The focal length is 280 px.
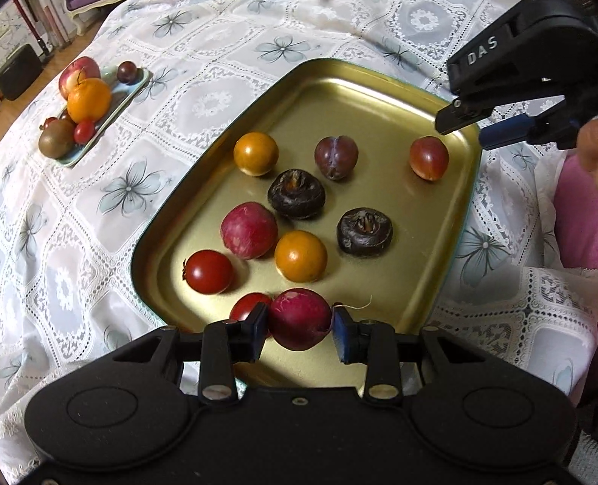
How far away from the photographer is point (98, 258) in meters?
0.199

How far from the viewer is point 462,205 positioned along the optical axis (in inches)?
8.01

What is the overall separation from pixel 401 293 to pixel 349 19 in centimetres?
36.7

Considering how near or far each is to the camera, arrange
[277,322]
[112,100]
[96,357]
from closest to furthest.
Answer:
1. [277,322]
2. [96,357]
3. [112,100]

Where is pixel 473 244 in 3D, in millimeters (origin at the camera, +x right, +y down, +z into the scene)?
(147, 1, 205)

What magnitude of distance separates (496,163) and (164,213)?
334 mm

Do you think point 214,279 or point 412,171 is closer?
point 214,279

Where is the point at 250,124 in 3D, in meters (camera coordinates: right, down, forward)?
(-0.045, -0.109, 0.243)

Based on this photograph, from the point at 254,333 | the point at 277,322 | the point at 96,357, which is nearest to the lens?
the point at 254,333

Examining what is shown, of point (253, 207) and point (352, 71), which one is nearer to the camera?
point (253, 207)

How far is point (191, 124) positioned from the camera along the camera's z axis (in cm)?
26.5

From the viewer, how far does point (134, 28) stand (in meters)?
0.369

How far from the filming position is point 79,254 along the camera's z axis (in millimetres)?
212

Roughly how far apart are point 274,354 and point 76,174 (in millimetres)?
309

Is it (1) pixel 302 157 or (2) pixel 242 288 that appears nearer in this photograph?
(2) pixel 242 288

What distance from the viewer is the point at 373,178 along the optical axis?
0.237m

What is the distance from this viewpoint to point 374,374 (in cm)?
6.8

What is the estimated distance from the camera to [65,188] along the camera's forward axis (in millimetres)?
247

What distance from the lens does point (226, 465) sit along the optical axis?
38 mm

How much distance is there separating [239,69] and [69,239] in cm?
27.6

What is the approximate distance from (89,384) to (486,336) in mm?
216

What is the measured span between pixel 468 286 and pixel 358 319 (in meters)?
0.099

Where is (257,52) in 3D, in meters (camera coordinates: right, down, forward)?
(-0.055, -0.249, 0.306)
